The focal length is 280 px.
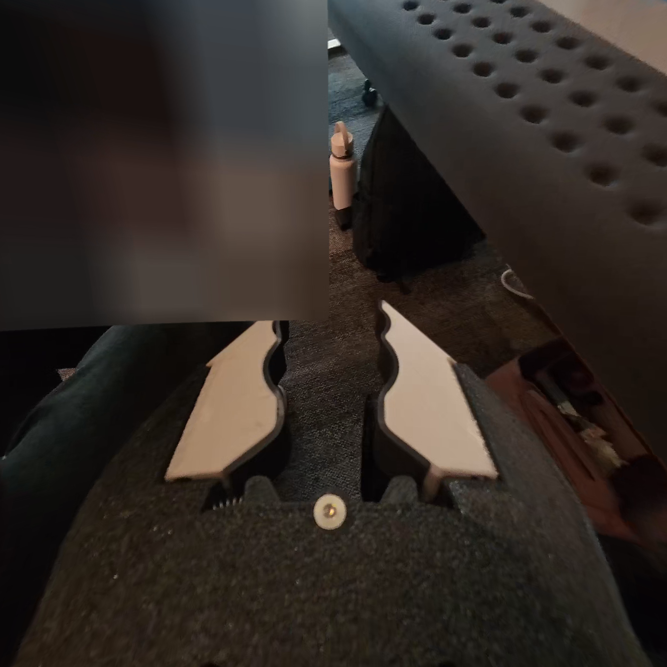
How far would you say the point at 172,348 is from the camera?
0.31 meters

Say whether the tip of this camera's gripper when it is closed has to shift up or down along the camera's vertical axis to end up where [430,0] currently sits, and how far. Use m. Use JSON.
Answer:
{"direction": "up", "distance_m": 0.195}

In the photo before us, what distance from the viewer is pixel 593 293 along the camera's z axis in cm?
9.8

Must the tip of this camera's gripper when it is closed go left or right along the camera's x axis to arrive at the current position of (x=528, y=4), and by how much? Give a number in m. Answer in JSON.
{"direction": "right", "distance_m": 0.116}

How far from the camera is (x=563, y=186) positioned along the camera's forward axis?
0.11 meters

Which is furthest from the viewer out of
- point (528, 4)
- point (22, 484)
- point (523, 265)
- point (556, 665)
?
point (22, 484)

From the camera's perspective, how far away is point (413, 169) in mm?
677

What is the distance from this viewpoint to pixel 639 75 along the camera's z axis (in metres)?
0.13

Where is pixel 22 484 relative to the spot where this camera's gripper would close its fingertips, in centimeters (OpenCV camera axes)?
(-25.3, 13.8, 7.6)

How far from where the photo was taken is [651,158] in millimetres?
111

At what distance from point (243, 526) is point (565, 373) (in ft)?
3.13

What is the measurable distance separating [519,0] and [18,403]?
22.35 inches

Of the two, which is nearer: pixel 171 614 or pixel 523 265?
pixel 171 614

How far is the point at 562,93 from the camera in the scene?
0.13 m

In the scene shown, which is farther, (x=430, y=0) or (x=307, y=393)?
(x=307, y=393)

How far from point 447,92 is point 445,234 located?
737mm

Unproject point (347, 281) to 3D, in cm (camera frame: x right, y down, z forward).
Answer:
(4.6, -17.2, 93.5)

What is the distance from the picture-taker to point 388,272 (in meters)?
0.88

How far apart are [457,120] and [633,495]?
30.53 inches

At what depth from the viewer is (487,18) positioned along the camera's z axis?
162 mm

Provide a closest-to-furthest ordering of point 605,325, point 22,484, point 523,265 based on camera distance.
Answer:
1. point 605,325
2. point 523,265
3. point 22,484

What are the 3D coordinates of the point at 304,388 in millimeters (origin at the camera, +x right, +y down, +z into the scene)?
(-83, 158, 799)

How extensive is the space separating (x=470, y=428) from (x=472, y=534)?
2.8cm

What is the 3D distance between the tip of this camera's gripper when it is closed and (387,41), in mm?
166

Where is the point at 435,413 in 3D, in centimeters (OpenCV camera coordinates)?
(2.8, 2.2, 7.5)

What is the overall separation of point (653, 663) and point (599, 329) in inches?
29.93

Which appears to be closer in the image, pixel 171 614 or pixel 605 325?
pixel 171 614
